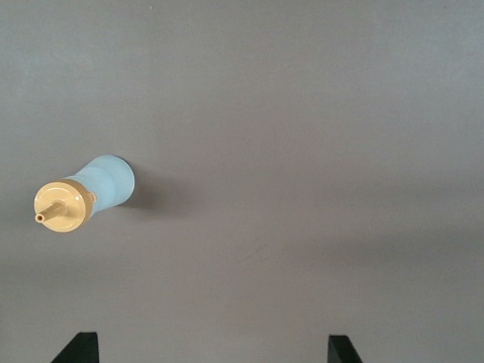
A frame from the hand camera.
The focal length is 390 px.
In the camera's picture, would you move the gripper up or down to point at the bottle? up
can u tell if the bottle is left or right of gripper left
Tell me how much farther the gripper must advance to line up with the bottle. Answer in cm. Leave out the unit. 22.8
